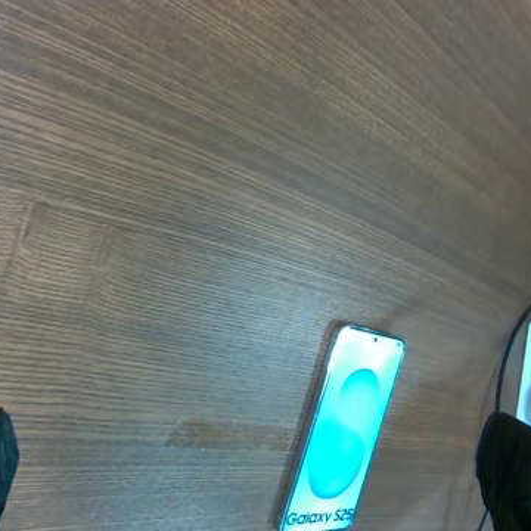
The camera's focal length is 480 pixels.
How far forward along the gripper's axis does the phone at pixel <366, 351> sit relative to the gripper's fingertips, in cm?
19.5cm.
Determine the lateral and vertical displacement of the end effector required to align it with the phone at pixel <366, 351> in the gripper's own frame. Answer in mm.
Right 76mm, down 122mm.
